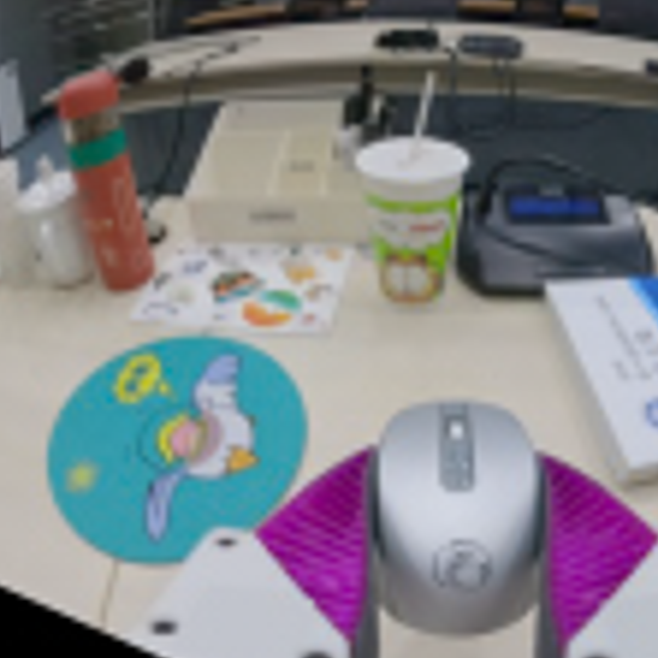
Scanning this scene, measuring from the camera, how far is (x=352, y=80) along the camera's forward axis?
1.474 m

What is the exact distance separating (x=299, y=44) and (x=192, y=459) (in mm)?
1716

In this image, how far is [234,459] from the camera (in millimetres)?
357

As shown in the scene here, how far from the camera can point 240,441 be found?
370mm

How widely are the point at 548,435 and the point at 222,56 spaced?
173.2 centimetres

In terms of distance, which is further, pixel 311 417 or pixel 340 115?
pixel 340 115

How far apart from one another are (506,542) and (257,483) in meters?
0.245

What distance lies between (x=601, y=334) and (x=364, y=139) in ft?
1.063

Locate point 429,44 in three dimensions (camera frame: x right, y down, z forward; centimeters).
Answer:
(27.3, -86.3, 139.2)

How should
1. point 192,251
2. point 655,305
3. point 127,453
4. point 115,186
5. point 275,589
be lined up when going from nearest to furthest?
point 275,589 < point 127,453 < point 655,305 < point 115,186 < point 192,251

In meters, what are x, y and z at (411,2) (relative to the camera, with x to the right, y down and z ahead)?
(0.329, -1.573, 2.145)

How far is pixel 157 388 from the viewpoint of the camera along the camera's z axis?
419 mm

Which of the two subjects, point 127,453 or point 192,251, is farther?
point 192,251

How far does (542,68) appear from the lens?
131.6 cm

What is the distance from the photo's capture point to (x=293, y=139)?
1.943ft

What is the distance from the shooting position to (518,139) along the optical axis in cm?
198.5

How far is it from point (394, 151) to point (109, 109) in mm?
278

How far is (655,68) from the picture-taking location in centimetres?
120.9

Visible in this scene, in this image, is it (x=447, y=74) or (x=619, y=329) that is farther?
(x=447, y=74)

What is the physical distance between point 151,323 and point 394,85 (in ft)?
4.149

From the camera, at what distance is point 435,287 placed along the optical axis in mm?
452

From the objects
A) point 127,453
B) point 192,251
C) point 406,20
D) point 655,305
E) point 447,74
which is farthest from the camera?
point 406,20

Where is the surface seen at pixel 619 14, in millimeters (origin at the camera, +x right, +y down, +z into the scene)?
(1640, -1868, 2305)
